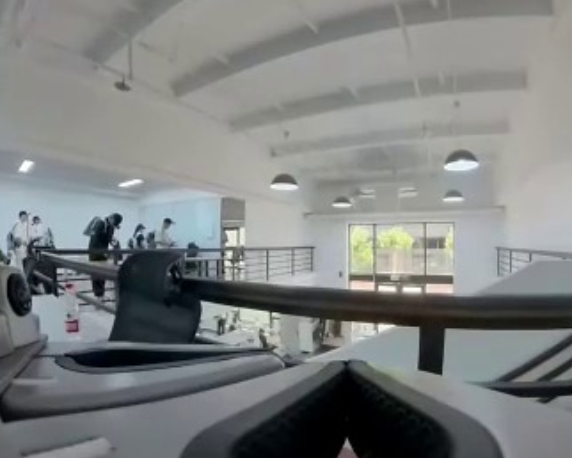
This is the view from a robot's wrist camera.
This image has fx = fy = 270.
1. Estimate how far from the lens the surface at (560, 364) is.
Around 1.201 m.
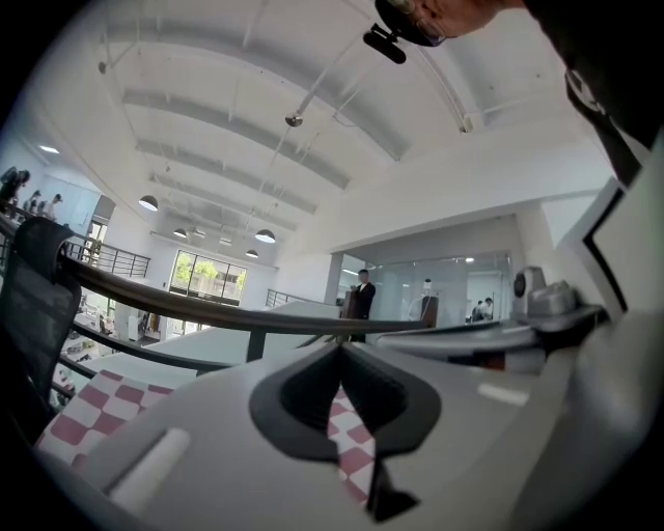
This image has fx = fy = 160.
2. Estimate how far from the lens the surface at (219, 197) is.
Around 3.801 m.
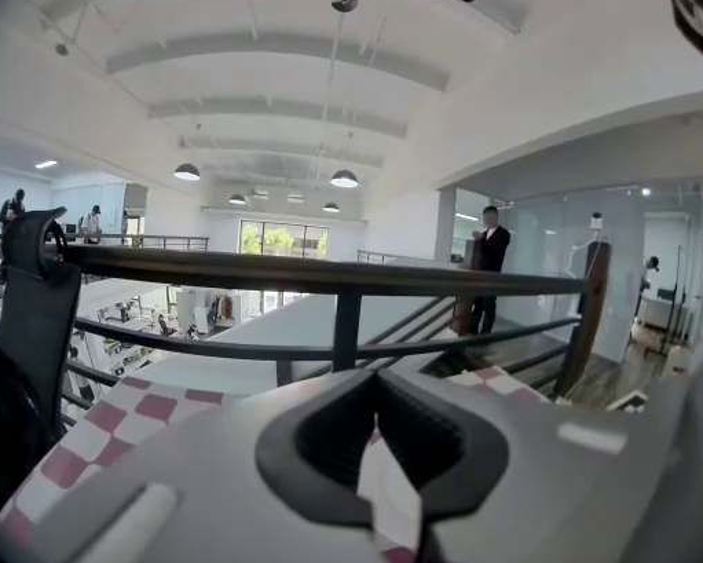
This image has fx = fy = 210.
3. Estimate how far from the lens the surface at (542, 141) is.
Around 1.126 m.
